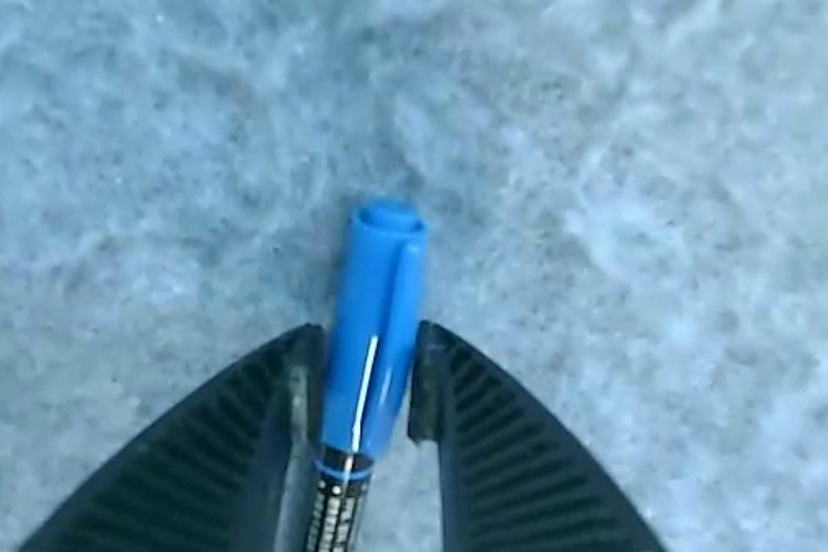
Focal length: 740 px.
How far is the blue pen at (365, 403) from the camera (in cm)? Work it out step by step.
True size ~ 1.2 cm
Endpoints: (324, 396), (399, 409)
Size in pixels = sqrt((399 - 324)**2 + (409 - 396)**2) = 76 px
Depth = focal length * true size / size in pixels = 740 * 1.2 / 76 = 11.7 cm
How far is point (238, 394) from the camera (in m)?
0.11
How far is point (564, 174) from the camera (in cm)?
11.7
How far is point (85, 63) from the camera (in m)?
0.11
